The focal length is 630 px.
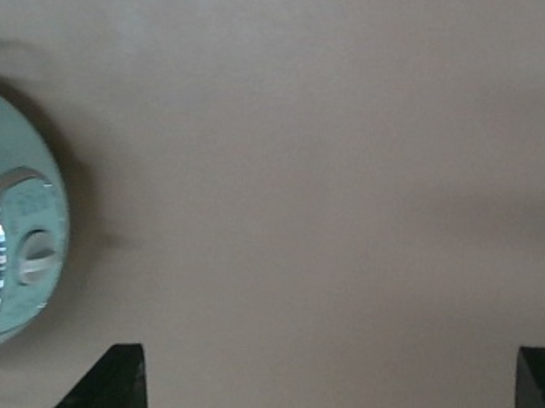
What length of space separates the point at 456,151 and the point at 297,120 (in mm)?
131

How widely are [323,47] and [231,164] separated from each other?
0.12 metres

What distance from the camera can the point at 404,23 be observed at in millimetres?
478

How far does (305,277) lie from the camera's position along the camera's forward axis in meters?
0.54

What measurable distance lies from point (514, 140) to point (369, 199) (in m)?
0.13

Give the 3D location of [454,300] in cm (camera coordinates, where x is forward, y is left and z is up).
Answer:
(51.8, -15.3, -8.1)

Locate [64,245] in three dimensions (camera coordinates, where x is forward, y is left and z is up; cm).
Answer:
(51.8, 15.8, -3.0)

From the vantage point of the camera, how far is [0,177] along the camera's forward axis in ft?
1.53

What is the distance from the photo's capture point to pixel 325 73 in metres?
0.50

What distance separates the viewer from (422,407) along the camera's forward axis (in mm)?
544

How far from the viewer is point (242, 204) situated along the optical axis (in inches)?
21.11

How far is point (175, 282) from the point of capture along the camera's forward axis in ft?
1.85

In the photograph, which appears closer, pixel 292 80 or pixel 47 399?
pixel 292 80

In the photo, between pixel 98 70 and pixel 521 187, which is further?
pixel 98 70

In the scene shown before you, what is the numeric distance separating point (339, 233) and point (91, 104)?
232mm

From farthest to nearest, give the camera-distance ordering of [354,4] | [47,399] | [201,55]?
[47,399] → [201,55] → [354,4]

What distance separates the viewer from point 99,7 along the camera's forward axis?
0.52 metres

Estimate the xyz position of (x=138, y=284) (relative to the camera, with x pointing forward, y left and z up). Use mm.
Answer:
(570, 112, -67)

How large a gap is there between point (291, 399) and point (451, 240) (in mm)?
198

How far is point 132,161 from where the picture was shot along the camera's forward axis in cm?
54.7

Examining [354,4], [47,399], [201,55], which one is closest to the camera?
[354,4]

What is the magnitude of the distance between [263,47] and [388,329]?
0.26m

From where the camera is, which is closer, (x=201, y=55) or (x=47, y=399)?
(x=201, y=55)
